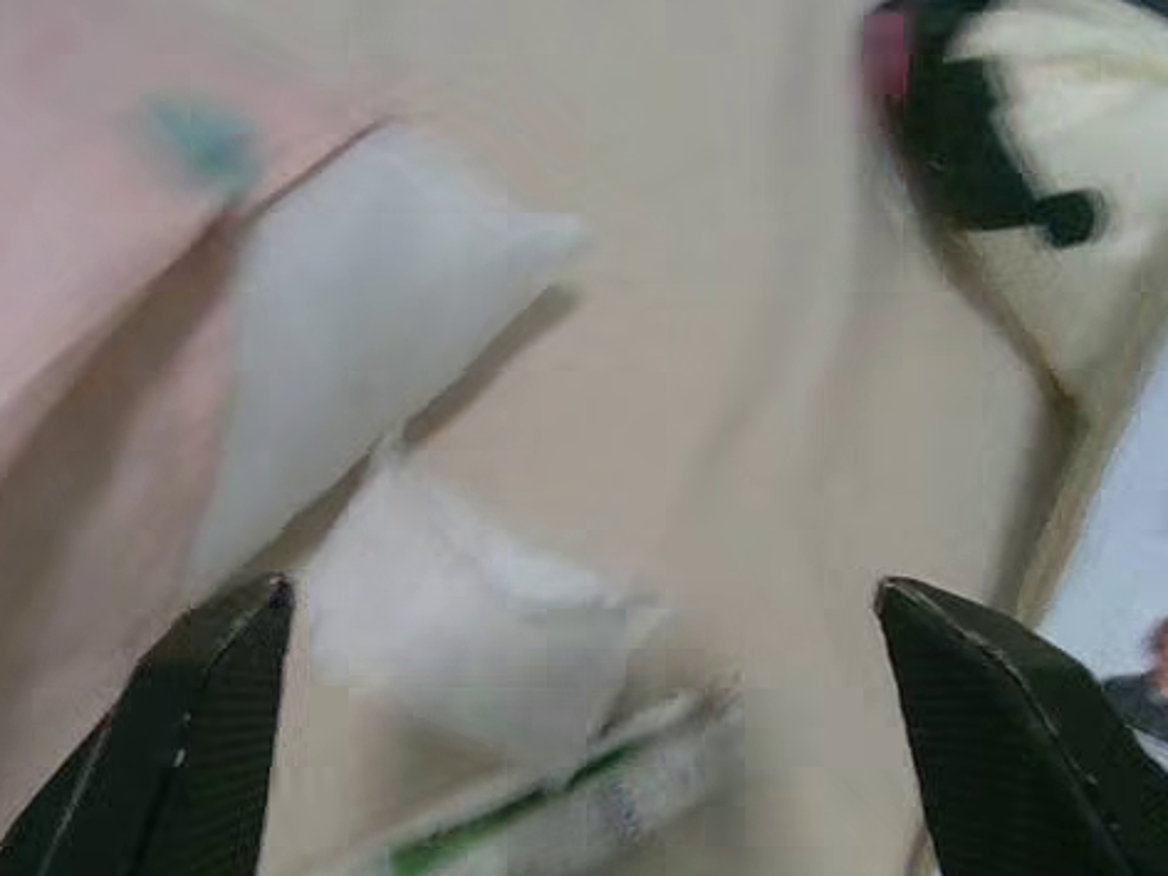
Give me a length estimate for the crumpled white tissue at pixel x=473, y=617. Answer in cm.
approx. 9.7 centimeters
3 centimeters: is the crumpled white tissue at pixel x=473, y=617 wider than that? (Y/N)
Y
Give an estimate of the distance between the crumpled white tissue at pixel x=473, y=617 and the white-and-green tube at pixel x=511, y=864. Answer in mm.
approx. 68 millimeters
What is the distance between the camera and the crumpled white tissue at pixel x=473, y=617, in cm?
approx. 28.9 centimeters
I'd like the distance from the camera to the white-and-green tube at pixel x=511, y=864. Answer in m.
approx. 0.259 meters
